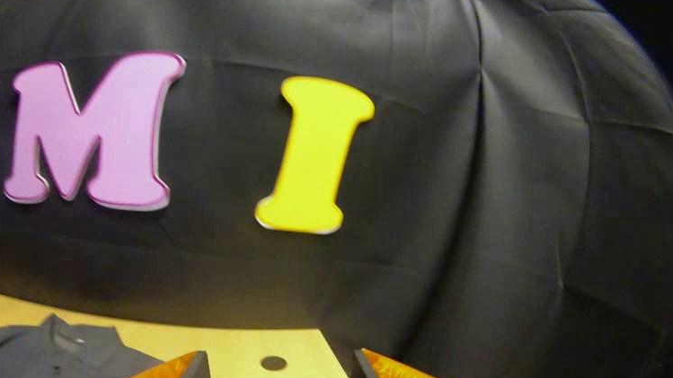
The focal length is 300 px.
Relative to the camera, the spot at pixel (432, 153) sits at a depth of 0.61 m.
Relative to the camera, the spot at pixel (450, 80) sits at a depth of 0.61 m.
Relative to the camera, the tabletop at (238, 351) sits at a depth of 0.45 m.
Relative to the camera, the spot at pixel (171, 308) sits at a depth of 0.46 m.
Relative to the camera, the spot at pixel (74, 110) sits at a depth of 0.32 m.
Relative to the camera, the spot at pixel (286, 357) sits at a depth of 0.46 m.
